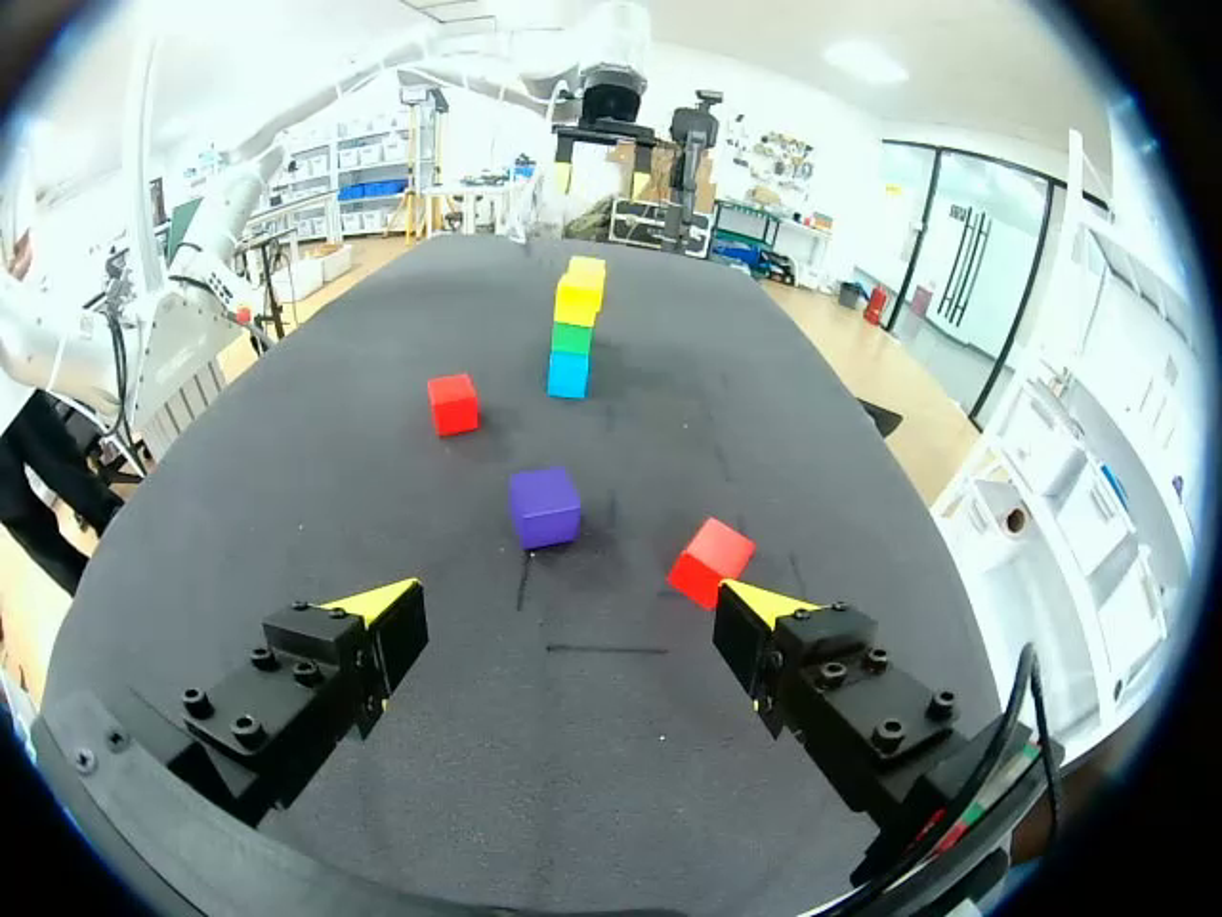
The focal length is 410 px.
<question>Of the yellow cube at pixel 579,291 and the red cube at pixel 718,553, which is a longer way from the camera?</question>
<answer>yellow cube</answer>
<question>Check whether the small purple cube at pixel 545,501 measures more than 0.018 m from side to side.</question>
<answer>Yes.</answer>
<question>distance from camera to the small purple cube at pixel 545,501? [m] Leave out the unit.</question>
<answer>0.198</answer>
